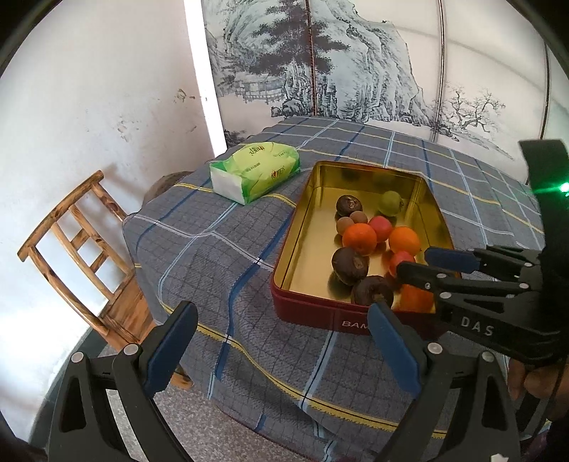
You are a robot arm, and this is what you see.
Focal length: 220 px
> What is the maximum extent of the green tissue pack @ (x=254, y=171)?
around 0.160 m
